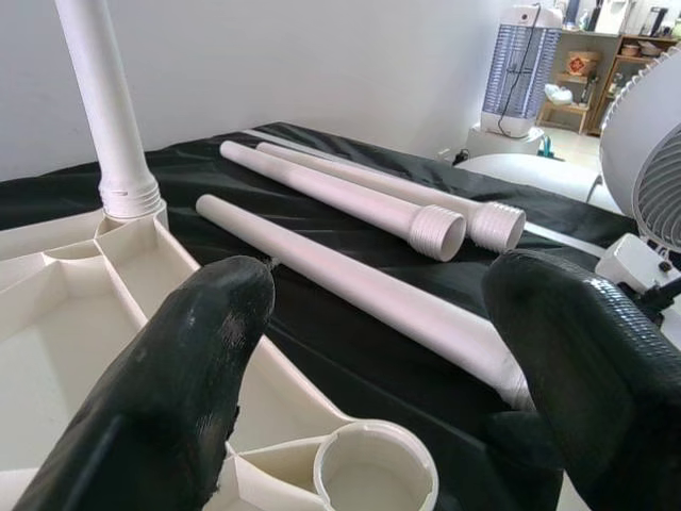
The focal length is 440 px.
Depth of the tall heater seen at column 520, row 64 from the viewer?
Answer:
Roughly 43.1 in from the viewpoint.
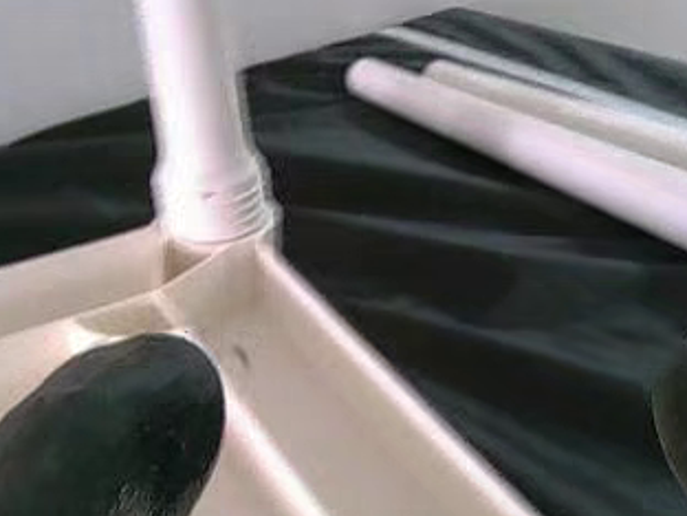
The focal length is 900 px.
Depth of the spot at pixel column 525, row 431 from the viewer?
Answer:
Roughly 11.6 in from the viewpoint.
